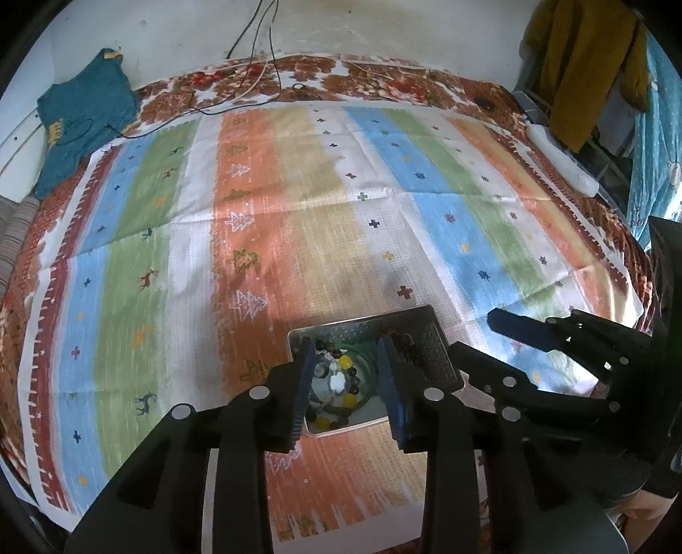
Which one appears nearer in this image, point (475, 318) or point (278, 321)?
point (278, 321)

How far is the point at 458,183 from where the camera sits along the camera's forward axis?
48.1 centimetres

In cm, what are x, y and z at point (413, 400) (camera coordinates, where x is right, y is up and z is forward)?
(2.2, -3.9, 7.7)

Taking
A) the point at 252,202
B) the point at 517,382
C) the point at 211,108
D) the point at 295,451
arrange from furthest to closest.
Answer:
1. the point at 211,108
2. the point at 252,202
3. the point at 295,451
4. the point at 517,382

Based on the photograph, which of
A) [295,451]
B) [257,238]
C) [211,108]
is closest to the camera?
[295,451]

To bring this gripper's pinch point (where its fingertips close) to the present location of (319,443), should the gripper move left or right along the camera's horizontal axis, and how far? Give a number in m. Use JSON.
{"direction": "left", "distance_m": 0.025}

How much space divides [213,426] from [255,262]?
269 mm

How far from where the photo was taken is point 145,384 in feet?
0.68

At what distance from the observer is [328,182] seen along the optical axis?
0.41m

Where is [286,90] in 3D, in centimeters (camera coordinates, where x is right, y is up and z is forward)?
(-17.6, 56.9, 61.7)

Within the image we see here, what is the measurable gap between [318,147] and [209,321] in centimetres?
38.5

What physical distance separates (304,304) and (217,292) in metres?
0.11

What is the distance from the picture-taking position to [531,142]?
2.538 ft

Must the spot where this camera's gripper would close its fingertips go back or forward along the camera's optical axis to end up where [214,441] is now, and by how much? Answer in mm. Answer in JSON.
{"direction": "back", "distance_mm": 65}

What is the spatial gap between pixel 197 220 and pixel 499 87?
1330mm

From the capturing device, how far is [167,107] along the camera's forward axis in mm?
523

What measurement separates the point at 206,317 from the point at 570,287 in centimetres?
61.9

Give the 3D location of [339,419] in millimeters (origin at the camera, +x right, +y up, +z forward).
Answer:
(-6, -132, 226)

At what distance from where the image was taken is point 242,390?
22.8cm

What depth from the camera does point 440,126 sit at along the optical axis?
640 mm

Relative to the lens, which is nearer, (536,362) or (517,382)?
(517,382)

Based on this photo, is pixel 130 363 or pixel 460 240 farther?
pixel 460 240

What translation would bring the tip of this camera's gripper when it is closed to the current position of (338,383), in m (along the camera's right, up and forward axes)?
(-0.007, -0.069, 0.120)

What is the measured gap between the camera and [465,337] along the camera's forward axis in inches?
11.53

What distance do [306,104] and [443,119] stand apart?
42.4cm

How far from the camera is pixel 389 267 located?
0.34 m

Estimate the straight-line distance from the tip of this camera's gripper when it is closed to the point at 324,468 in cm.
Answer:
15.9
